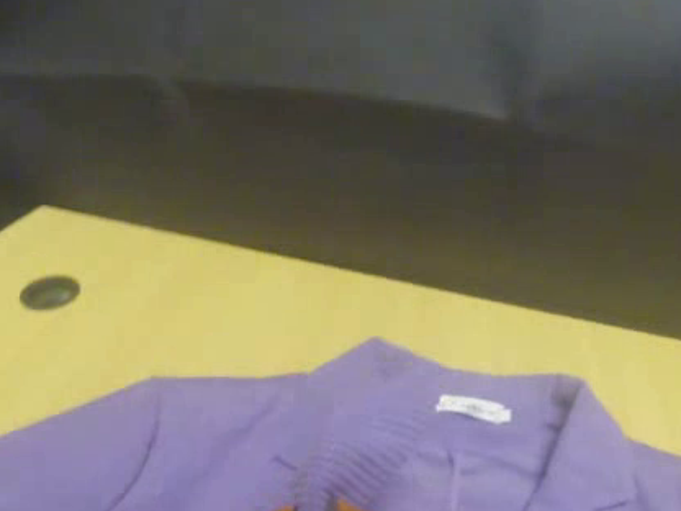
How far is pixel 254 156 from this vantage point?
42.0cm

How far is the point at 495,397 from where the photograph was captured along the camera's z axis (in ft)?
0.826

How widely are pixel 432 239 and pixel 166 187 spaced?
0.800 feet

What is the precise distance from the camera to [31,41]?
0.409 m

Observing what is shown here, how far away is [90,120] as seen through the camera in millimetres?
441

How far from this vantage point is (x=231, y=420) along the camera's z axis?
22.2 centimetres

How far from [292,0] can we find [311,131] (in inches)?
4.61

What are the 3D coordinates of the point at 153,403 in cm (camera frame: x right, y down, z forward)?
(-8.6, 7.7, 22.2)

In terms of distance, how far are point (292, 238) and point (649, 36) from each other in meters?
0.340

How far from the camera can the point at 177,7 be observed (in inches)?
14.40

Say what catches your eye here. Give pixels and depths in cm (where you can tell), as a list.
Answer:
- tan table (243, 320)
- black cloth wall (406, 58): 34.8 cm
- purple garment (570, 498)

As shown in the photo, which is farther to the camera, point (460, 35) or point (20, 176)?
point (20, 176)

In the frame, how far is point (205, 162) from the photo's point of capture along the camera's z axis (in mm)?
435

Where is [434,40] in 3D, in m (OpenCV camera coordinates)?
(0.067, -0.170, 0.335)

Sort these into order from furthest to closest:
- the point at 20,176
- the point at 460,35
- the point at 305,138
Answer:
1. the point at 20,176
2. the point at 305,138
3. the point at 460,35

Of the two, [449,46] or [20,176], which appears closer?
[449,46]

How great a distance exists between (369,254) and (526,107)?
188mm

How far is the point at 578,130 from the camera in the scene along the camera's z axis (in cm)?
33.9
